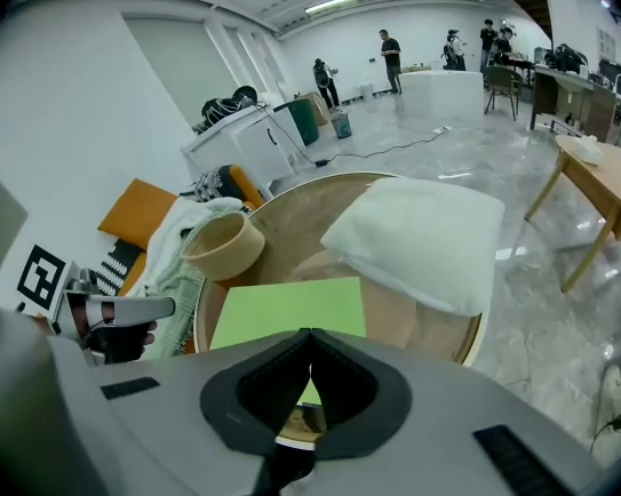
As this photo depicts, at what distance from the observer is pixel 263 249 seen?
16.65 inches

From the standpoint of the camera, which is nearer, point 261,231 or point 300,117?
point 261,231

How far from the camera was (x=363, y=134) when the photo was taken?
190.4cm

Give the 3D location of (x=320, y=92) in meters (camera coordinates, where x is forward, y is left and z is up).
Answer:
(3.328, -0.240, 3.766)

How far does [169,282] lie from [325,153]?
1941 mm

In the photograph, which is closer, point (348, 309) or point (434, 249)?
point (434, 249)

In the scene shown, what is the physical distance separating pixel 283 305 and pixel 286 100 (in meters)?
4.301

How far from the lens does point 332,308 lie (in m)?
0.219

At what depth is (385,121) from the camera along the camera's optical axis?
1.998m

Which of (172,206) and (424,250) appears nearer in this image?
(424,250)

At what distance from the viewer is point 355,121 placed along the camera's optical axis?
240.7 centimetres

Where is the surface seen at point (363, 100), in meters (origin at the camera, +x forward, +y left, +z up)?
(3.629, -1.379, 3.911)

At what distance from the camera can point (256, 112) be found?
4.153ft

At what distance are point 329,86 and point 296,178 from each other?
3574 millimetres

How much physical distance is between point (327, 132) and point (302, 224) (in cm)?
273.6

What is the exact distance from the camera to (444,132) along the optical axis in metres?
1.323

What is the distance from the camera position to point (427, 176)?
1.009 meters

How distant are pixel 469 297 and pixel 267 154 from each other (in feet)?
4.379

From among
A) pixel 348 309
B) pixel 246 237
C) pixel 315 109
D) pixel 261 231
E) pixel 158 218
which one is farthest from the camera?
pixel 315 109

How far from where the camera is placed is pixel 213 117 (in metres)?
1.113

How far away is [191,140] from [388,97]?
14.237ft

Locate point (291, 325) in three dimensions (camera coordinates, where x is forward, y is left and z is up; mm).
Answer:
(224, 27, -106)

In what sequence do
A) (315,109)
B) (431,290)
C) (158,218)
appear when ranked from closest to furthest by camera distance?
(431,290) < (158,218) < (315,109)
